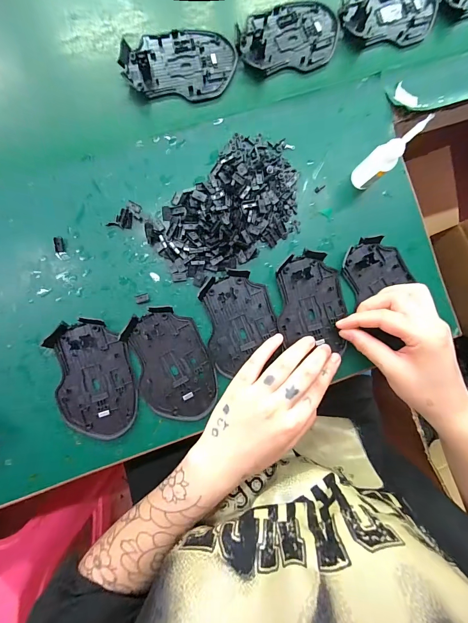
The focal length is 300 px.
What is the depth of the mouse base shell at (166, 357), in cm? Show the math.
Opposite edges: (159, 307), (187, 421)
Real span ~ 11.6 cm
Span in pixels = sqrt((187 - 159)**2 + (421 - 307)**2) = 117 px
Depth = focal length * real span / span in pixels = 300 * 11.6 / 117 = 29.7 cm
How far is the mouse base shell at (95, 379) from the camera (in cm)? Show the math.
Opposite edges: (80, 318), (110, 439)
Real span ~ 12.1 cm
Span in pixels = sqrt((110 - 80)**2 + (439 - 318)**2) = 125 px
Depth = focal length * real span / span in pixels = 300 * 12.1 / 125 = 29.0 cm
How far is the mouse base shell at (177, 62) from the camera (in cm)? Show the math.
Opposite edges: (117, 60), (237, 65)
Real span ~ 12.4 cm
Span in pixels = sqrt((237 - 117)**2 + (65 - 60)**2) = 120 px
Depth = focal length * real span / span in pixels = 300 * 12.4 / 120 = 31.0 cm
